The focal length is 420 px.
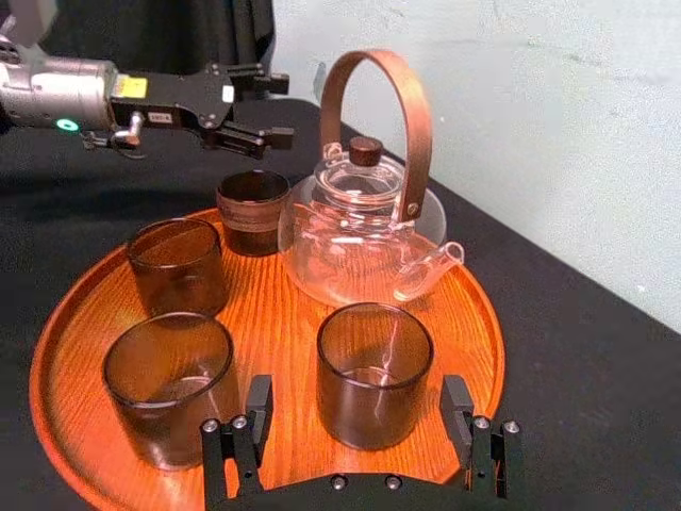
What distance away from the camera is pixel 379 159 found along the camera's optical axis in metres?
0.324

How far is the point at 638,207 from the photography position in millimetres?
349

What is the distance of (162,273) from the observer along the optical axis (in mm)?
287

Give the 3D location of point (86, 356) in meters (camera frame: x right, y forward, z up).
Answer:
(-0.180, 0.292, -0.066)

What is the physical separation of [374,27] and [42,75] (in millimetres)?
449

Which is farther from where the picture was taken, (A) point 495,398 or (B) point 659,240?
(B) point 659,240

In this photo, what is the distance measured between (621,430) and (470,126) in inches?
13.96

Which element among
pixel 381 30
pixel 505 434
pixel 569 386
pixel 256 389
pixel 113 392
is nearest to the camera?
pixel 505 434

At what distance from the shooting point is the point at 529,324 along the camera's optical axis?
340mm

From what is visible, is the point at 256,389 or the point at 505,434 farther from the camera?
the point at 256,389

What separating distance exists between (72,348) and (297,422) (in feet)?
0.567

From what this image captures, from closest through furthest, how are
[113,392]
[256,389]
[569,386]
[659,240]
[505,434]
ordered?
[505,434], [256,389], [113,392], [569,386], [659,240]

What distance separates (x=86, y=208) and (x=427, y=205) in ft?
1.243

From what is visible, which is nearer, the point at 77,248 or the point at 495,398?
the point at 495,398

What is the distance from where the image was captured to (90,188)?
0.505 m

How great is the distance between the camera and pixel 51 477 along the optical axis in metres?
0.227

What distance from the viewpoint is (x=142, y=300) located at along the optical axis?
0.313 meters

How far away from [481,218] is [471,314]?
6.84 inches

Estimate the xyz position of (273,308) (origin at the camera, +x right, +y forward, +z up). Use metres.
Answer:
(-0.056, 0.342, -0.038)

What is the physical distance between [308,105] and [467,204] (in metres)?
0.457

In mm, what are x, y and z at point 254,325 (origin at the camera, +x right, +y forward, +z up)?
(-68, 325, -49)

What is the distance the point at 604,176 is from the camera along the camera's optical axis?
14.50 inches

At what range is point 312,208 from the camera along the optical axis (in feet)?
1.081
